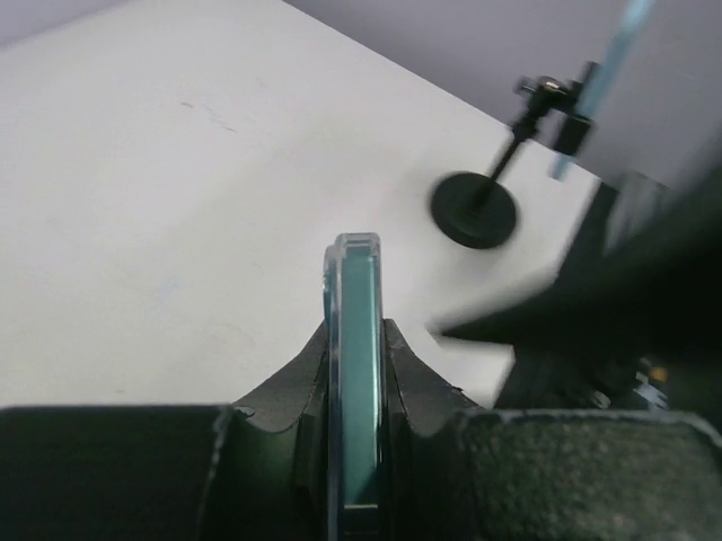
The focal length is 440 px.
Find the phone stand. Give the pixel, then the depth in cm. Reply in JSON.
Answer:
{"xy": [474, 210], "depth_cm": 49.0}

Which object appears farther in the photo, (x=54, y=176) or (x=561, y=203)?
(x=561, y=203)

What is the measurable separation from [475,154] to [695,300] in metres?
0.466

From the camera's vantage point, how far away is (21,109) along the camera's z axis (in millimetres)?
461

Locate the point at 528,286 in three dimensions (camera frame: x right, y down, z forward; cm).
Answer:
(17.3, 1.0, 46.4)

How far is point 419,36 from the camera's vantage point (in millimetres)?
681

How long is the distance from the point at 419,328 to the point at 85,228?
324 mm

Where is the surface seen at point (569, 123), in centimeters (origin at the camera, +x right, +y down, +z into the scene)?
(17.8, -13.4, 38.1)

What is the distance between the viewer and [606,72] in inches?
14.25

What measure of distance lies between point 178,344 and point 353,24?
1.768 feet

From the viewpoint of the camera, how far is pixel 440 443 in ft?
0.135

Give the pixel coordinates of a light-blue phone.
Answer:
[615,56]

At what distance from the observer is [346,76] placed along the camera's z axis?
0.583 metres

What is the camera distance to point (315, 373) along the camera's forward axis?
0.317ft

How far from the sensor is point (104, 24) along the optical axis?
551mm

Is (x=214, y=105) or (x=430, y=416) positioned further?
(x=214, y=105)

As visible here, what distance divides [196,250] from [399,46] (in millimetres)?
476

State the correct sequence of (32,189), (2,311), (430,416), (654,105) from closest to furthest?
(430,416)
(2,311)
(32,189)
(654,105)

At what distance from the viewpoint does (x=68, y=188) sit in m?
0.424
